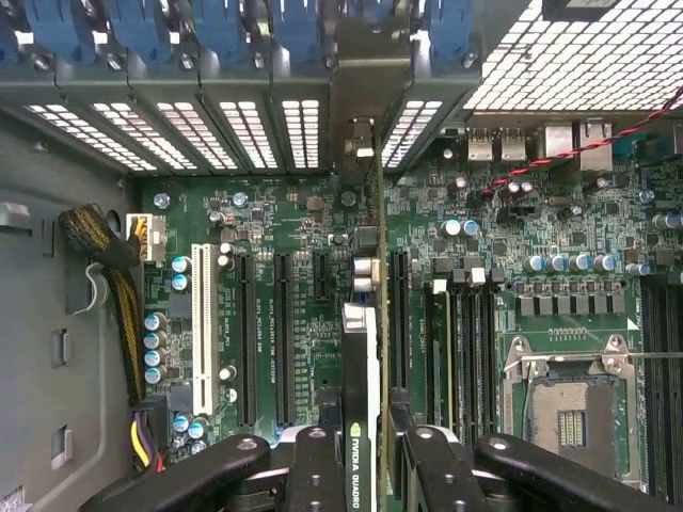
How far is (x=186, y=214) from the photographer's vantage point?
22.5 centimetres

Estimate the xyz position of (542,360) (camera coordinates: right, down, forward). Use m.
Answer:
(0.111, 0.054, 0.230)

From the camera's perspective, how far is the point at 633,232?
0.237 metres

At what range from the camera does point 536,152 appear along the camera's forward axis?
219mm

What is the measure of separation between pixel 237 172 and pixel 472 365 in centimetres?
16.2

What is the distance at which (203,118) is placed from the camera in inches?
5.77

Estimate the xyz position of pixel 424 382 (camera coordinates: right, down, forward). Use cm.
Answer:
(4.6, 6.6, 22.8)

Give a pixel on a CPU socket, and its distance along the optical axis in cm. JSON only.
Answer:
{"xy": [572, 411], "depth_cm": 23.0}

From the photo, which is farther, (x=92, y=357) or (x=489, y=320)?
(x=489, y=320)

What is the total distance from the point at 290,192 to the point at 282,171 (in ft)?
0.045

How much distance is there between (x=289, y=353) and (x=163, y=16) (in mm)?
164

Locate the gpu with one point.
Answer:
[359,353]

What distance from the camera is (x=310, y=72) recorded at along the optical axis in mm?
120

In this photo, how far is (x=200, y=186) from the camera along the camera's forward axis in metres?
0.226

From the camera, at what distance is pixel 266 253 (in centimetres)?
22.7

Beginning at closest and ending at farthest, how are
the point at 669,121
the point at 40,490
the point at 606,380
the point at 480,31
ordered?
1. the point at 480,31
2. the point at 40,490
3. the point at 669,121
4. the point at 606,380

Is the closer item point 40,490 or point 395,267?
point 40,490

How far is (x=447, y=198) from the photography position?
9.17 inches

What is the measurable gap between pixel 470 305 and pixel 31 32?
0.212 metres
